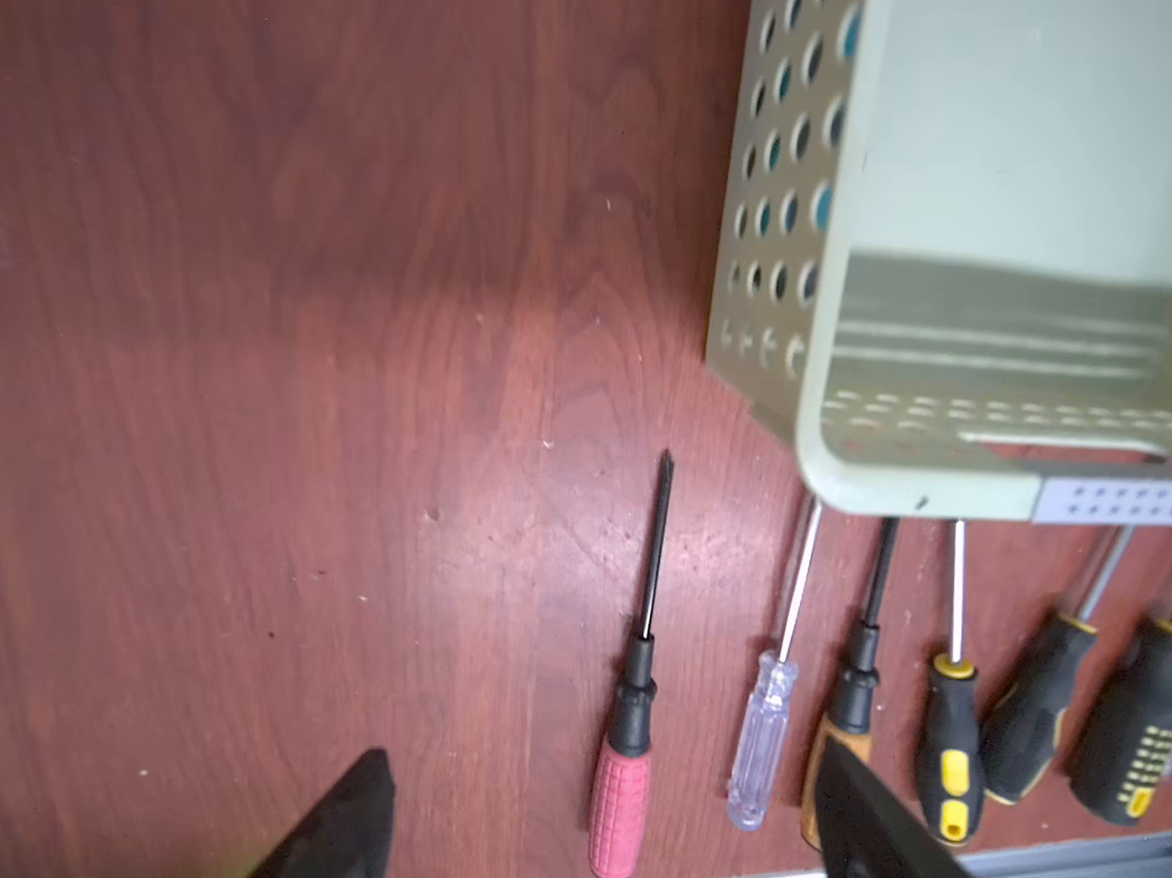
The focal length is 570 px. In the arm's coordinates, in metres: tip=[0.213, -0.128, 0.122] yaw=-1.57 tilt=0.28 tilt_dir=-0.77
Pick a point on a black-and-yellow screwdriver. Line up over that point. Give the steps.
Black-and-yellow screwdriver: at (850, 707)
Spot straight below the gripper: (551, 500)
Gap right in the image ~ 0.118 m
Gap up in the image ~ -0.089 m
Image right, in the arm's axes = (cos(yaw), sin(yaw)) = (cos(-1.57), sin(-1.57)) = (0.001, -1.000)
Image up, in the arm's axes = (-sin(yaw), cos(yaw)) = (1.000, 0.001)
Move = gap right * image right + gap up * image up = 0.118 * (0.001, -1.000) + (-0.089) * (1.000, 0.001) = (-0.089, -0.118) m
Target = tip + move = (0.213, -0.128) + (-0.089, -0.118) = (0.124, -0.246) m
Length of the move = sqrt((-0.089)**2 + (-0.118)**2) = 0.148 m
Lined up before the move (within 0.02 m)? 0.148 >= 0.02, so no
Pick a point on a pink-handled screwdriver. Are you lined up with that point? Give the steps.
Pink-handled screwdriver: at (624, 756)
Spot straight below the gripper: (551, 500)
Gap right in the image ~ 0.025 m
Gap up in the image ~ -0.098 m
Image right, in the arm's axes = (cos(yaw), sin(yaw)) = (cos(-1.57), sin(-1.57)) = (0.001, -1.000)
Image up, in the arm's axes = (-sin(yaw), cos(yaw)) = (1.000, 0.001)
Move = gap right * image right + gap up * image up = 0.025 * (0.001, -1.000) + (-0.098) * (1.000, 0.001) = (-0.098, -0.025) m
Target = tip + move = (0.213, -0.128) + (-0.098, -0.025) = (0.115, -0.153) m
Length of the move = sqrt((-0.098)**2 + (-0.025)**2) = 0.101 m
Lined up (within 0.02 m)? 0.101 >= 0.02, so no
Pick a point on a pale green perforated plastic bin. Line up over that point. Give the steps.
Pale green perforated plastic bin: at (1081, 210)
Spot straight below the gripper: (551, 500)
Gap right in the image ~ 0.189 m
Gap up in the image ~ 0.092 m
Image right, in the arm's axes = (cos(yaw), sin(yaw)) = (cos(-1.57), sin(-1.57)) = (0.001, -1.000)
Image up, in the arm's axes = (-sin(yaw), cos(yaw)) = (1.000, 0.001)
Move = gap right * image right + gap up * image up = 0.189 * (0.001, -1.000) + 0.092 * (1.000, 0.001) = (0.092, -0.189) m
Target = tip + move = (0.213, -0.128) + (0.092, -0.189) = (0.305, -0.317) m
Length of the move = sqrt(0.092**2 + (-0.189)**2) = 0.210 m
Lined up before the move (within 0.02 m)? 0.210 >= 0.02, so no
